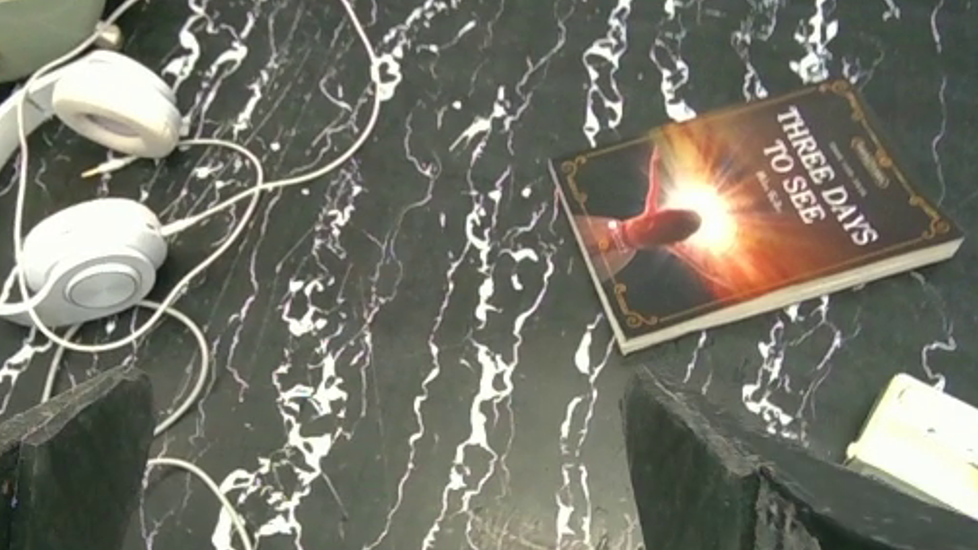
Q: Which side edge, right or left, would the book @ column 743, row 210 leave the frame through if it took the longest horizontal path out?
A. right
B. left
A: B
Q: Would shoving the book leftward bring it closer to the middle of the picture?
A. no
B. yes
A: B
